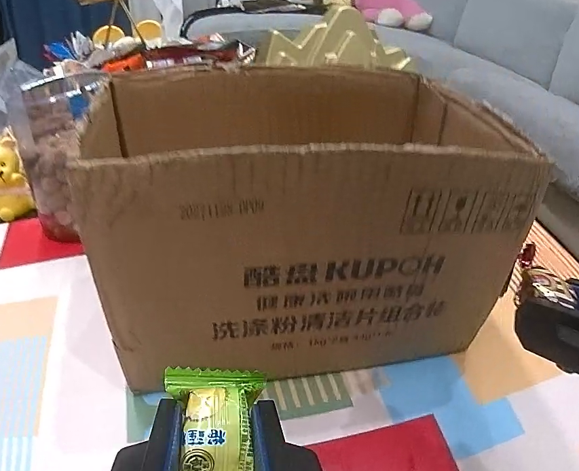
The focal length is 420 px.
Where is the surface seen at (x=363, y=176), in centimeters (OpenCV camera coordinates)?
(3.1, -2.5, 17.4)

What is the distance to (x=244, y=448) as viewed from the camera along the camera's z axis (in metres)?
0.105

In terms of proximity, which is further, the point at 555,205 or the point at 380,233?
the point at 555,205

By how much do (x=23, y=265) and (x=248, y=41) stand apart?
1727mm

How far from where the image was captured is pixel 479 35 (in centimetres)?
177.9

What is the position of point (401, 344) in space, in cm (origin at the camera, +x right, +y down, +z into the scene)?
(7.2, 6.6, 25.2)

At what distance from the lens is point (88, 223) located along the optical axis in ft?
0.508

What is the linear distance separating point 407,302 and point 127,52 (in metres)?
0.560

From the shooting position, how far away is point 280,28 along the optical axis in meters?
1.797

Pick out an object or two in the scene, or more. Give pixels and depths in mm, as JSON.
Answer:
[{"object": "cardboard box", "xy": [309, 253], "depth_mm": 191}]

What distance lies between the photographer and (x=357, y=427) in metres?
0.224

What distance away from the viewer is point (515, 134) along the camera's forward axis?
0.723ft

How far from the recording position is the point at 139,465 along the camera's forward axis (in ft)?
0.255

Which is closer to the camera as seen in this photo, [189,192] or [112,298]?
[189,192]

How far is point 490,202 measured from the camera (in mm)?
198

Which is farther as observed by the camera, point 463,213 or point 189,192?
point 463,213

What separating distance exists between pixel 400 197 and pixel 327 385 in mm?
128

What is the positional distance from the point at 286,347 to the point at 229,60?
406mm
